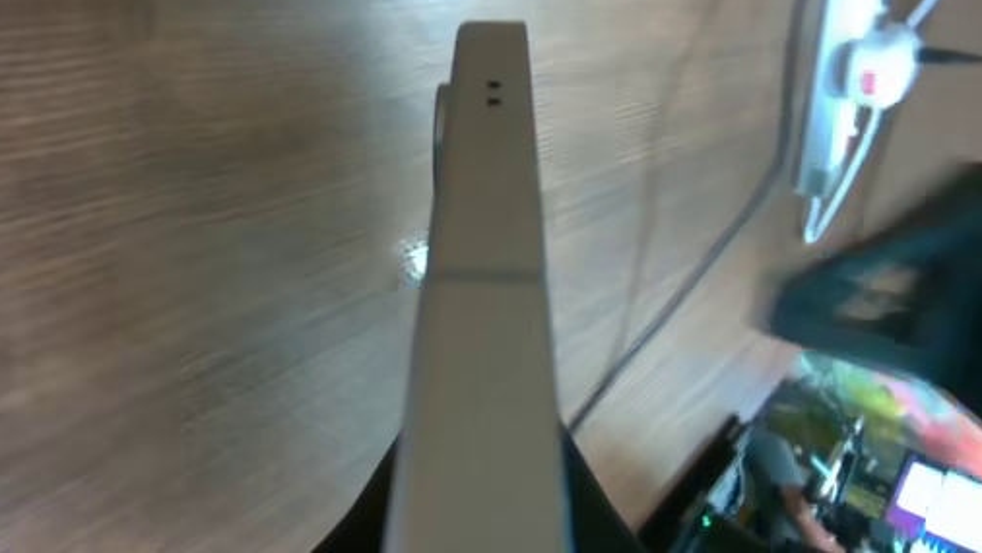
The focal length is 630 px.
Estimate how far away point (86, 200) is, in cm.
12.9
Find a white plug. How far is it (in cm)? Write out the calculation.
Position in the image: (882, 57)
Endpoints: (876, 109), (886, 26)
Size in pixels = √((886 − 876)² + (109 − 26)²) = 84 px
Physical size ≈ 5.9 cm
Distance from the camera = focal length × physical size ÷ size in pixels = 630 × 5.9 ÷ 84 = 44.2 cm
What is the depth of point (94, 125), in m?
0.126
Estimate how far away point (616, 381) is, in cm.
37.6
